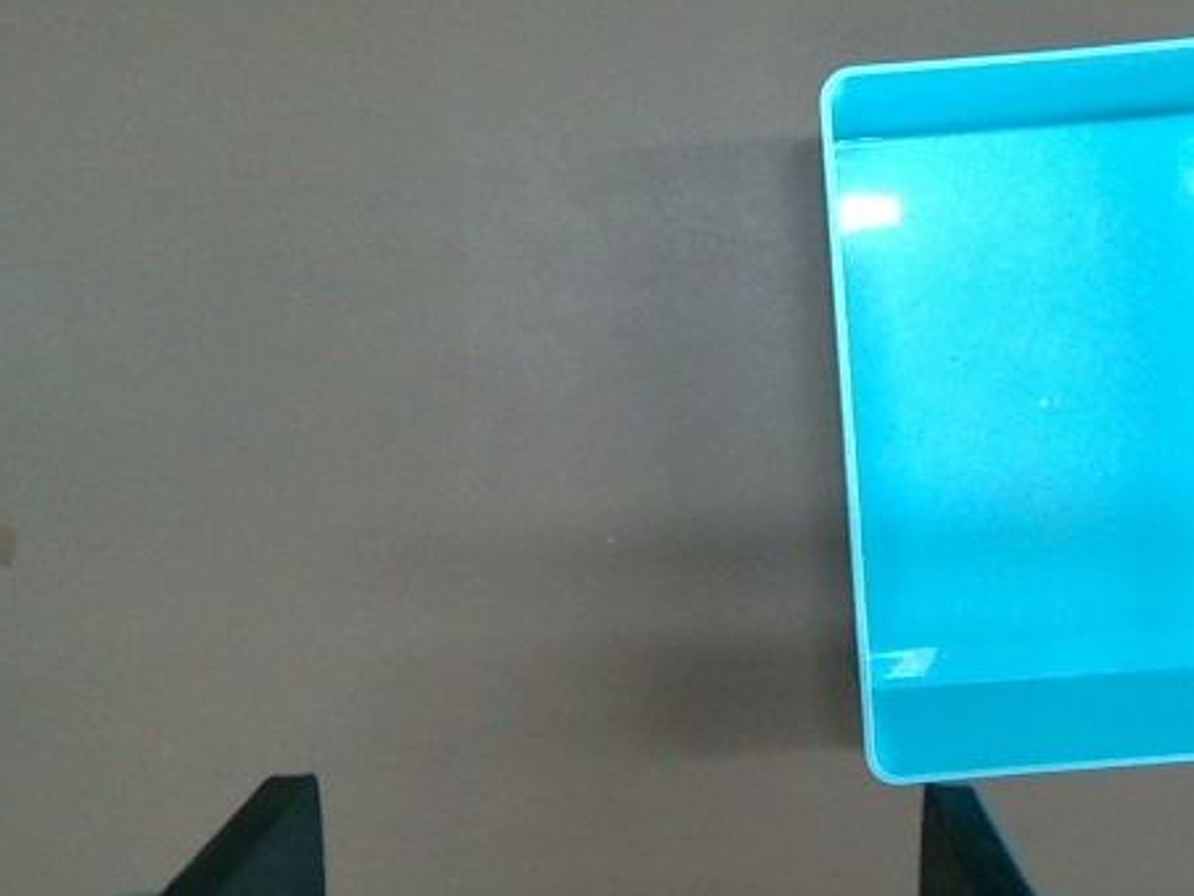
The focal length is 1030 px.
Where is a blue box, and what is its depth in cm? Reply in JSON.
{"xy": [1110, 255], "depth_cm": 53.7}
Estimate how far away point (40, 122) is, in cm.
55.1
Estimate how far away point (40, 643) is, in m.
0.576
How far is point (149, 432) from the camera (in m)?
0.563
